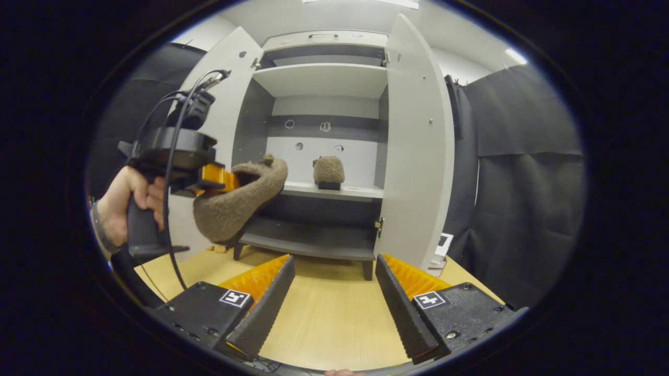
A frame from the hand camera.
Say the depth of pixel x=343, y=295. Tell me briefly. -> The camera is 35.1 centimeters from pixel x=343, y=295.
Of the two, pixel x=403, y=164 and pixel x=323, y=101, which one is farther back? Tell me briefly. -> pixel x=323, y=101
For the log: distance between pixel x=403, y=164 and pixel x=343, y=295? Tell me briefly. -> Straight line: 37.3 centimeters.
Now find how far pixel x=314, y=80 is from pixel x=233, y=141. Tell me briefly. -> It's about 35.6 centimeters.
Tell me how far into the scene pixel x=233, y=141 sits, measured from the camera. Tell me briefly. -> Depth: 40.4 centimeters.
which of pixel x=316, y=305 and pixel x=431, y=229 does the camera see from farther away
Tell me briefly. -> Pixel x=316, y=305 is more distant.
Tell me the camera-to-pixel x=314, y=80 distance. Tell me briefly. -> 45.6 centimeters from the camera.
